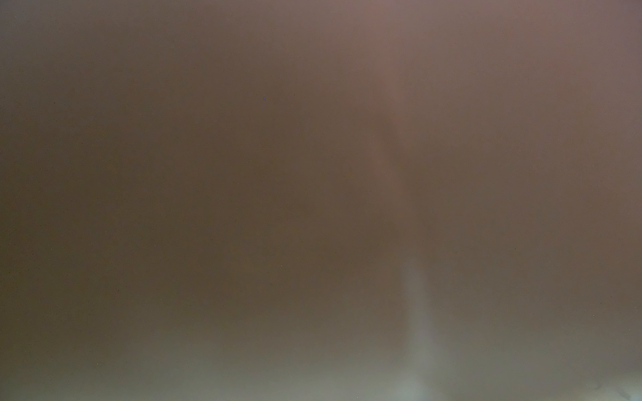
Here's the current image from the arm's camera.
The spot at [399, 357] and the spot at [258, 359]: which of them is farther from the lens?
the spot at [399, 357]
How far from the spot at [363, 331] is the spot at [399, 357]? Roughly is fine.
approx. 3 cm
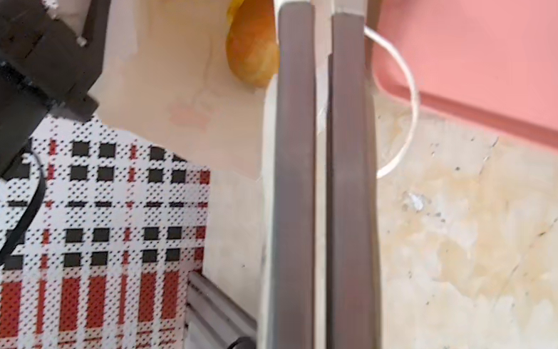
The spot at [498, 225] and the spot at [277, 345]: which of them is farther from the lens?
the spot at [498, 225]
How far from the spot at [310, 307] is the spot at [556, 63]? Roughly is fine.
approx. 22 cm
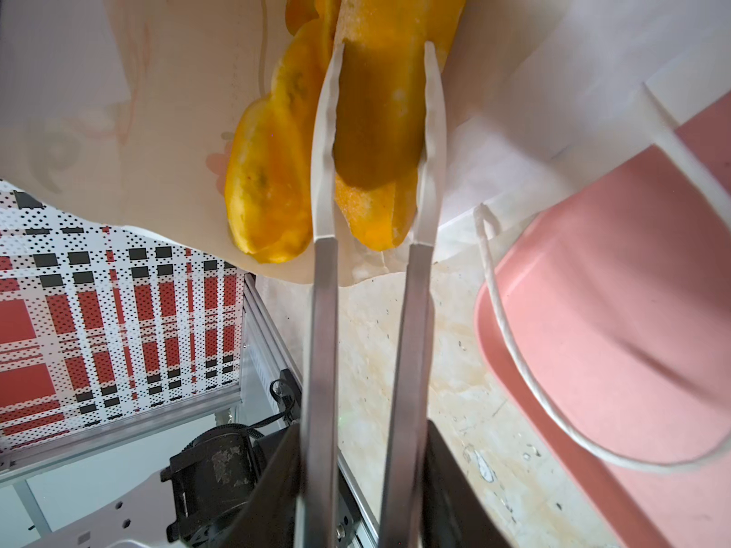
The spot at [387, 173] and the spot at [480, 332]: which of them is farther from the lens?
the spot at [480, 332]
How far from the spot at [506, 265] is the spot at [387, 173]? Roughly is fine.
approx. 8 cm
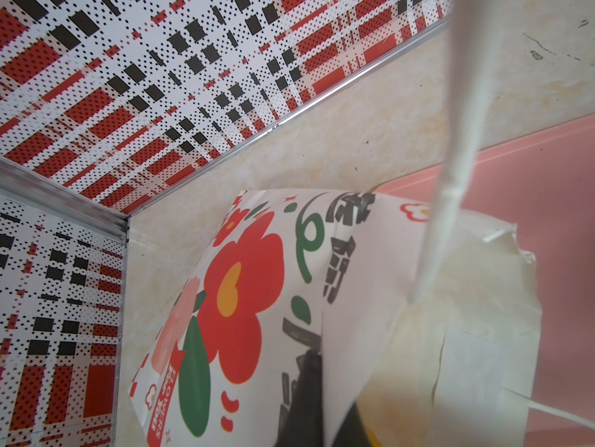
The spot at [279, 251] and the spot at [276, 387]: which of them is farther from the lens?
the spot at [279, 251]
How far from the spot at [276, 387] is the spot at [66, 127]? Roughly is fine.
approx. 51 cm
